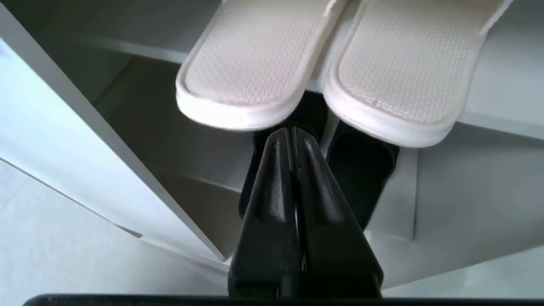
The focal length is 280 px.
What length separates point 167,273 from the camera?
0.752m

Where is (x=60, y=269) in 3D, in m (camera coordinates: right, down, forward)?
(-0.594, 0.333, 0.785)

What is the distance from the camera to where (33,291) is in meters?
0.765

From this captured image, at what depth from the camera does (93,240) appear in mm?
802

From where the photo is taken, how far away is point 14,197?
0.900m

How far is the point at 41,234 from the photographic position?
833 millimetres

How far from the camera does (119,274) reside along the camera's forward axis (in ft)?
2.495

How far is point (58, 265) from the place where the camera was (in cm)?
79.0

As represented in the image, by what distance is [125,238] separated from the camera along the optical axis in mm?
791

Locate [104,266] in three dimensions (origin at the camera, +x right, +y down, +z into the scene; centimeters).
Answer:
(-46.4, 32.0, 77.3)

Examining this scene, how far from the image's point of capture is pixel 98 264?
77.6 centimetres

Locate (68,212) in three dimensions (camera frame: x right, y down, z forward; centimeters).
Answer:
(-62.2, 18.6, 85.2)
